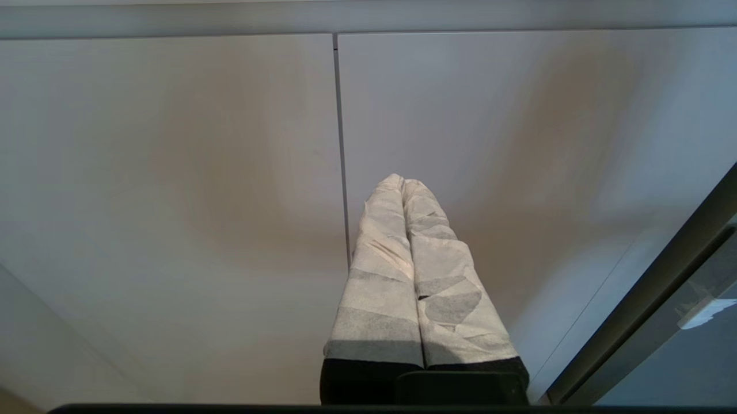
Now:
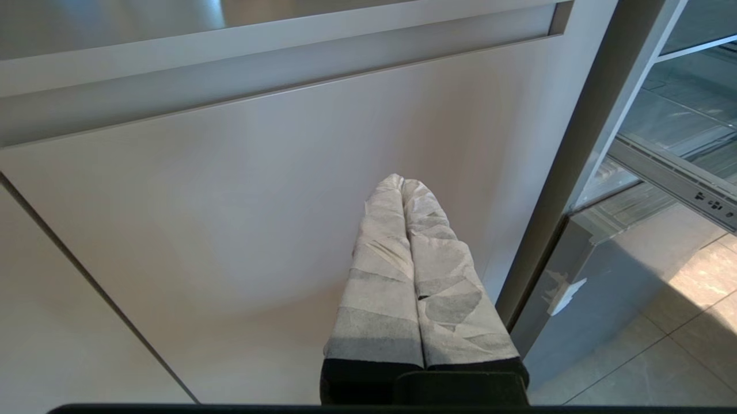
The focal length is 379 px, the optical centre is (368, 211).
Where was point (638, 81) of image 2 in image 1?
out of view
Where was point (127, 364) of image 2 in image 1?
[328, 227]
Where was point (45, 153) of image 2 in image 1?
[362, 52]
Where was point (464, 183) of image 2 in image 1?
[632, 160]
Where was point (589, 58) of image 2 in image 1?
out of view
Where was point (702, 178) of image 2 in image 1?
out of view
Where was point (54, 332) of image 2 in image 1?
[305, 181]
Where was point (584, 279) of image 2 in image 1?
[733, 299]
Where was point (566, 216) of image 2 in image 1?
[731, 228]
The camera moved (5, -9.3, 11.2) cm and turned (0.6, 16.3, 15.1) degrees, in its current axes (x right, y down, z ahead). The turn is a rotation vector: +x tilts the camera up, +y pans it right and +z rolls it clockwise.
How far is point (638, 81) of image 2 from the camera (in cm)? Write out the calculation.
Same point in image 1: out of view, so can't triangulate
Depth by eye ≈ 43.1 cm
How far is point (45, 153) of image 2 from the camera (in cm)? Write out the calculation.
Same point in image 1: (362, 52)
Lens distortion: small
With the camera's turn undone = (362, 52) rotated by (-0.6, -16.3, -15.1) degrees = (208, 69)
Disparity in x = 208 − 45 = 163 px
Pixels from centre = 208 − 368 = -160 px
Depth = (focal length × move right − pixels from centre × move ahead) / disparity = (379 × 5 − (-160) × 11.2) / 163 = (1895 − (-1792)) / 163 = 3687 / 163 = 22.6 cm
